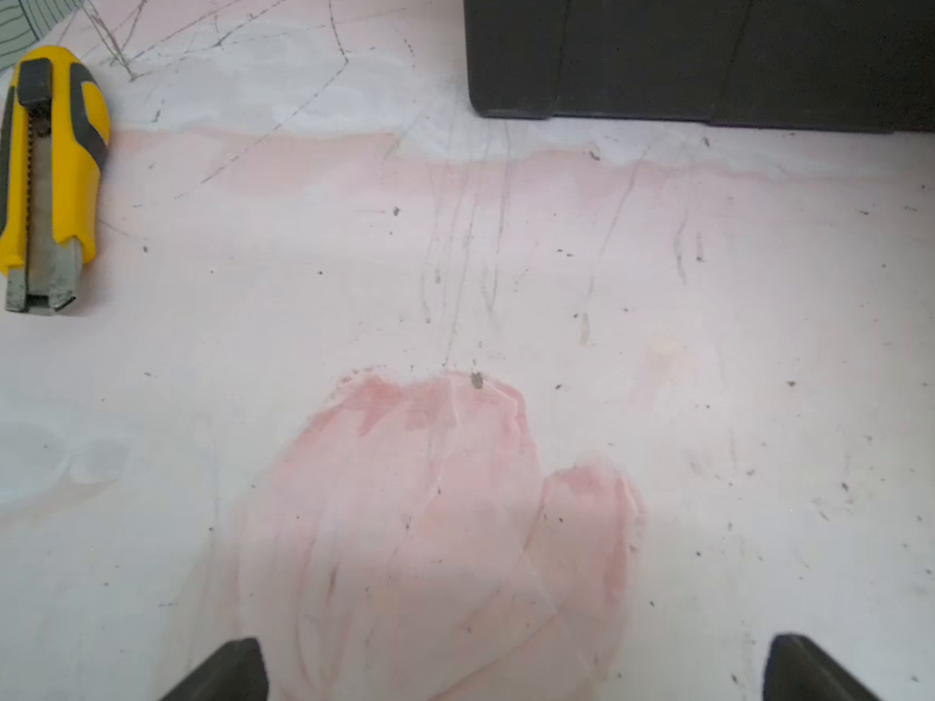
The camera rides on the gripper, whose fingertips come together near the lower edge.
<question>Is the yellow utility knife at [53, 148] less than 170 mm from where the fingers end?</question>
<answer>nope</answer>
